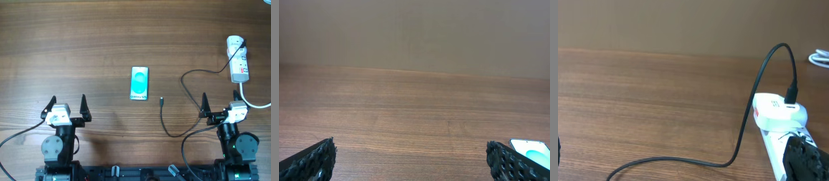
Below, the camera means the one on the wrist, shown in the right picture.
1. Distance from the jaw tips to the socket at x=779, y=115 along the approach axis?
7.8 in
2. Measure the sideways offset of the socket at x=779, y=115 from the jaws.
Right 5.9 in
